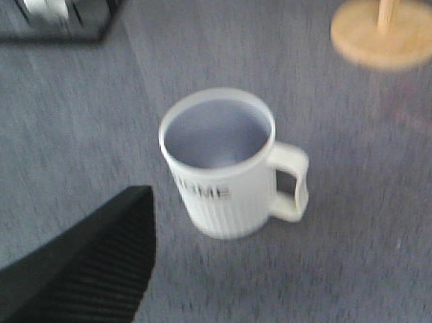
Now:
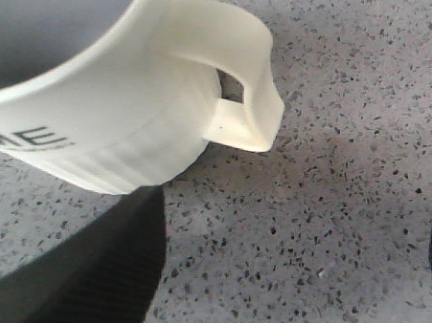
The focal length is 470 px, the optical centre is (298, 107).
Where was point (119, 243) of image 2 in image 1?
on the gripper
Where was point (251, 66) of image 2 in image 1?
[301, 171]
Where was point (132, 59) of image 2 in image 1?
[261, 166]
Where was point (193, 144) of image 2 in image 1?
[266, 214]
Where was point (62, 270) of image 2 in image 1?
on the gripper
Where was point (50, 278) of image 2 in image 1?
on the gripper
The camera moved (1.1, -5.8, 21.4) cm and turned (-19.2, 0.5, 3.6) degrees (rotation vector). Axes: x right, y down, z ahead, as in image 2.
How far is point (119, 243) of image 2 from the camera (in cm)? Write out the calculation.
In image 1: it moves with the camera, so can't triangulate
Depth ~ 9.0 cm
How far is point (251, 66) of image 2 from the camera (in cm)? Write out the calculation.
In image 1: (301, 171)
Lens distortion: small
Corrected for the turn = (301, 171) rotated by (19.2, -0.5, -3.6) degrees = (296, 12)
Shift in y = 12 - 66 = -54 px
Pixels from centre = 12 - 107 = -95 px
Depth = (focal length * move down - pixels from centre * move ahead) / shift = (470 * (-5.8) - (-95) * 21.4) / (-54) = (-2726 - (-2033)) / (-54) = -693 / (-54) = 12.8 cm
